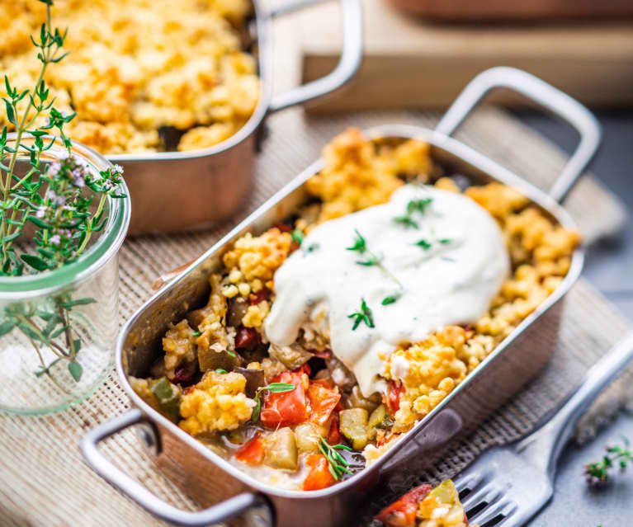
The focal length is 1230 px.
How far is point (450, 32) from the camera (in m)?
0.580
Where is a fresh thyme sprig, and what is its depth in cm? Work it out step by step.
Location: (370, 256)
Opposite edges: (354, 229), (401, 288)
Span in pixels = √((401 − 354)² + (288 − 229)²) = 75 px
True span ≈ 2.7 cm
Depth = focal length × true span ÷ span in pixels = 1230 × 2.7 ÷ 75 = 44.3 cm
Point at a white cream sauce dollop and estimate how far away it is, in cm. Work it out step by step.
Location: (407, 261)
Opposite edges: (265, 328), (501, 232)
Span in pixels = √((501 − 265)² + (328 − 232)²) = 255 px
True span ≈ 9.2 cm
Depth = focal length × true span ÷ span in pixels = 1230 × 9.2 ÷ 255 = 44.4 cm
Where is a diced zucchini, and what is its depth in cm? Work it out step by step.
Location: (167, 398)
Opposite edges: (159, 378), (177, 422)
Span in pixels = √((177 − 159)² + (422 − 378)²) = 48 px
True span ≈ 1.6 cm
Depth = focal length × true span ÷ span in pixels = 1230 × 1.6 ÷ 48 = 41.0 cm
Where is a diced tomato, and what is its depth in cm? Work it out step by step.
Location: (286, 402)
Opposite edges: (272, 427), (304, 368)
Span in pixels = √((304 − 272)² + (427 − 368)²) = 67 px
True span ≈ 2.3 cm
Depth = focal length × true span ÷ span in pixels = 1230 × 2.3 ÷ 67 = 42.2 cm
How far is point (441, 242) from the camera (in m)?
0.459
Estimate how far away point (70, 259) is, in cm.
39.9
